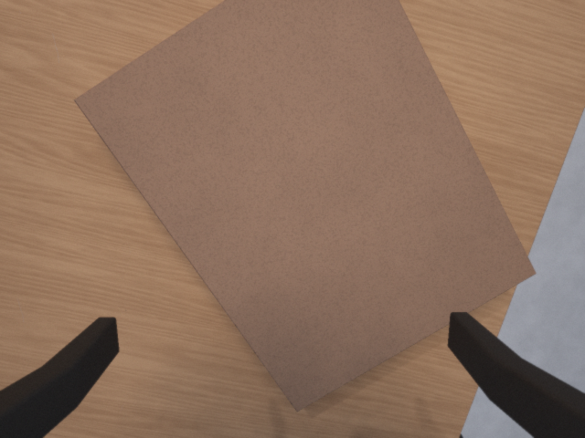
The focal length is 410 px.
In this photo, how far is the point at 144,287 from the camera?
26.9cm

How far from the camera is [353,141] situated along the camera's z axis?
0.699ft

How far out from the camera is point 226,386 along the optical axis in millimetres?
288

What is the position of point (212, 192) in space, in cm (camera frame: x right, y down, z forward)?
(-4.2, -1.4, 21.4)

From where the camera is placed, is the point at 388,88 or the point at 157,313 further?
the point at 157,313

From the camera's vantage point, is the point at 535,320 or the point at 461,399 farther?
the point at 535,320

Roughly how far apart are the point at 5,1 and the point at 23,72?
38mm

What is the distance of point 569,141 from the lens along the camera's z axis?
265 millimetres

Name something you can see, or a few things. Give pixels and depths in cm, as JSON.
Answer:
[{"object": "box", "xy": [312, 182], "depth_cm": 21.6}]

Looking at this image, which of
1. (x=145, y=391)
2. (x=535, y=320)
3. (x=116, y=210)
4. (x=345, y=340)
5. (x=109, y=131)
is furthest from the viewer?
(x=535, y=320)

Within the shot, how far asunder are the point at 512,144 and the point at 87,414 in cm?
34.0

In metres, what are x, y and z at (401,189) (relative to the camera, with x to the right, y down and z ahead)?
(0.058, -0.016, 0.220)

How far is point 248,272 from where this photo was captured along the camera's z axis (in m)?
0.225

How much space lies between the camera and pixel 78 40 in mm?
236

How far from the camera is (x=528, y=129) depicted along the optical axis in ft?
0.859

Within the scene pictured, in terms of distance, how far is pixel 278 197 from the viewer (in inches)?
8.54

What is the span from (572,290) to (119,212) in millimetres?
1056

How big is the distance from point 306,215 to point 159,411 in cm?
18.5
